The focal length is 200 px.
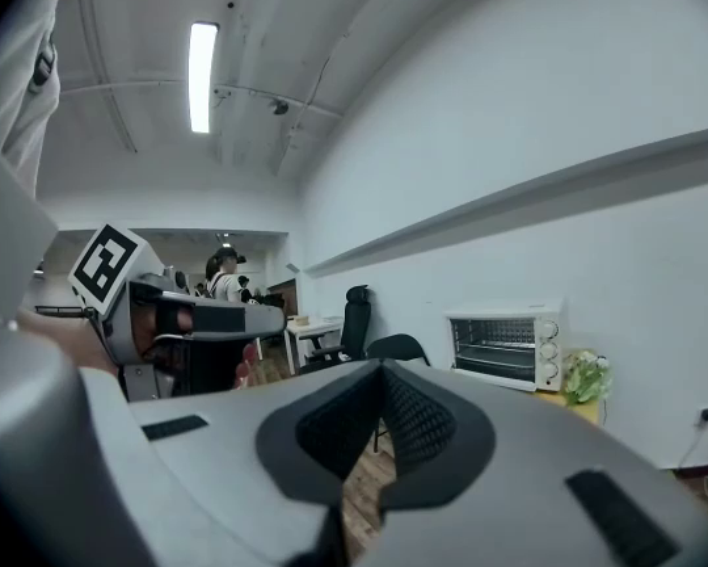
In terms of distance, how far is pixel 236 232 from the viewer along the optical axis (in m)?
2.75

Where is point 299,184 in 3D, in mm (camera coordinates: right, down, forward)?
(-1002, -1721, 3239)

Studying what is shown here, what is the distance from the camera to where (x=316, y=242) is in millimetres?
2558

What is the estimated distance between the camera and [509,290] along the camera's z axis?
812 mm

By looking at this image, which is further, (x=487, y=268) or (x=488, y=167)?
(x=487, y=268)

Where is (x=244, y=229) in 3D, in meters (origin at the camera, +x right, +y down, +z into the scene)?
(-1.623, -0.762, 2.715)

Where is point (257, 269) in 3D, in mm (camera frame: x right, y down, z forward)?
(-2662, -343, 5302)

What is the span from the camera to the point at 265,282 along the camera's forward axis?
5390mm

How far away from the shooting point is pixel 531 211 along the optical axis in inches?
26.44

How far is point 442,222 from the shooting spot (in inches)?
44.67

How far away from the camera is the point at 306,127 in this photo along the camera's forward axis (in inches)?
81.71

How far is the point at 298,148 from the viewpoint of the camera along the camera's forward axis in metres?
2.47

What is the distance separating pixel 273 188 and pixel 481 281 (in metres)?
3.26

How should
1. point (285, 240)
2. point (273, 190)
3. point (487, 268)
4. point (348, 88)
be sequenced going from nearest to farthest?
point (487, 268) < point (348, 88) < point (273, 190) < point (285, 240)

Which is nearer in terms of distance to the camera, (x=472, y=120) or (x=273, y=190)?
(x=472, y=120)

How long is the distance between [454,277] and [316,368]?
4.455 ft

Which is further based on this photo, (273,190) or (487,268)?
(273,190)

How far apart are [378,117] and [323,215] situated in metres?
1.30

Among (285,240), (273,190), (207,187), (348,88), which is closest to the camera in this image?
(348,88)

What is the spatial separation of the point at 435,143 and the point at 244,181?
9.601ft

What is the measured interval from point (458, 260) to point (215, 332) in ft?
3.88

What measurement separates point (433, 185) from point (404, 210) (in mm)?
262

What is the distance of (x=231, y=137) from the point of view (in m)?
2.09
